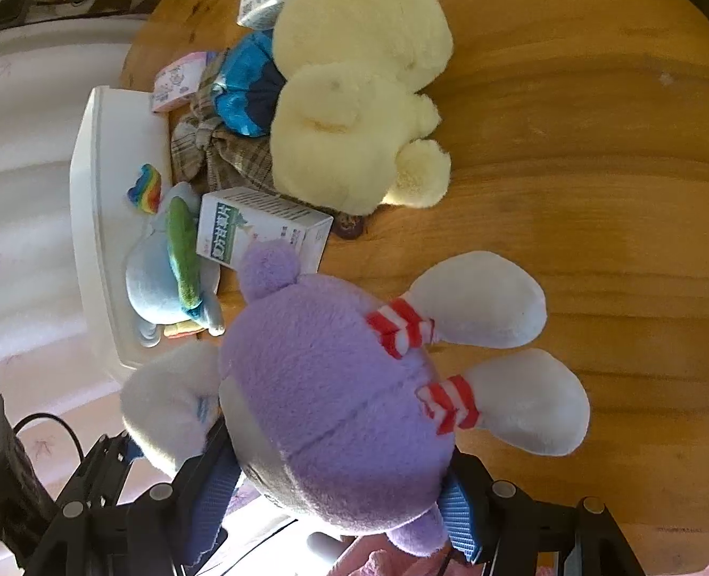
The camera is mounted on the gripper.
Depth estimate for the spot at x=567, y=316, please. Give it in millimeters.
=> Approximately 125 mm
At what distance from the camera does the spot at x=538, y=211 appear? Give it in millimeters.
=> Approximately 127 mm
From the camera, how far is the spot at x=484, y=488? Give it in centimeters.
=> Approximately 7.1 cm
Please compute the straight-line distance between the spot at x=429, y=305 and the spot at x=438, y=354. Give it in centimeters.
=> Approximately 8.8 cm
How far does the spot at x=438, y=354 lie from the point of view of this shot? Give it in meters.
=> Approximately 0.168 m
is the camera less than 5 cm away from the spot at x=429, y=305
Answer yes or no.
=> No
